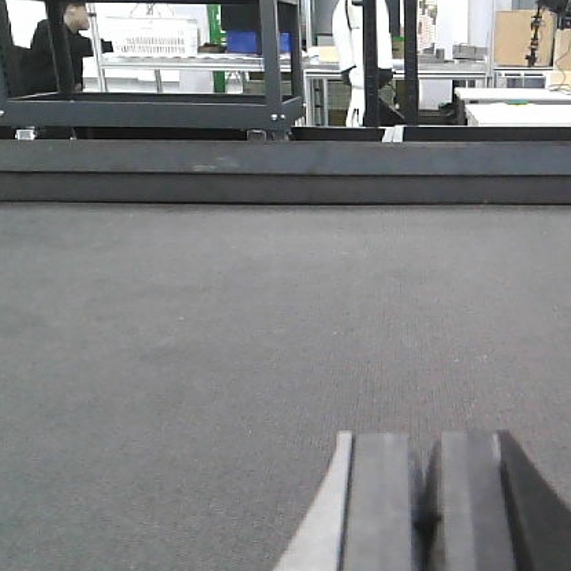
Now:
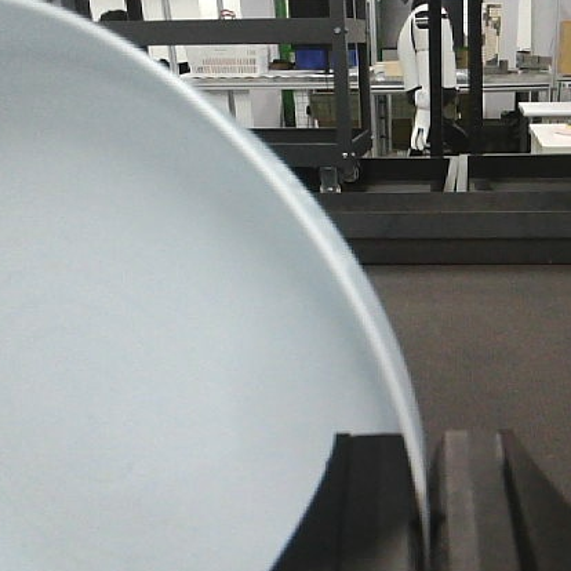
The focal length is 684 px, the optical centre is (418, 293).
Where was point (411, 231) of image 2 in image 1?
[339, 163]
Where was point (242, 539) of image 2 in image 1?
out of view
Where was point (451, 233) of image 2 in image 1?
[382, 168]
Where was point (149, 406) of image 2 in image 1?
out of view
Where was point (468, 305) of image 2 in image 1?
[399, 235]
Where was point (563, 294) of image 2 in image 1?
[499, 228]
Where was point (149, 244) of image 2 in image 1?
out of view
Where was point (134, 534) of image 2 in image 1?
out of view
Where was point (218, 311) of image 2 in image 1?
out of view
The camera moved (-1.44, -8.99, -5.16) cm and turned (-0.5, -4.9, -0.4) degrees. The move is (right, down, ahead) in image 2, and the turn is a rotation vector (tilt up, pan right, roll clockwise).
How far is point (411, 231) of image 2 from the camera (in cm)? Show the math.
In image 1: (339, 163)
Lens distortion: small
Without the rotation = (339, 163) rotated by (0.5, 4.9, 0.4) degrees = (399, 157)
Disparity in y = 157 - 231 = -74 px
Pixels from centre = 157 - 293 = -136 px
Depth = (focal length * move down - pixels from centre * move ahead) / disparity = (684 * (-8.99) - (-136) * (-5.16)) / (-74) = (-6149.16 - 701.76) / (-74) = -6850.92 / (-74) = 92.6 cm
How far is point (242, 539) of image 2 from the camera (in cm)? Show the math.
In image 1: out of view, so can't triangulate
Depth by eye: about 14.4 cm
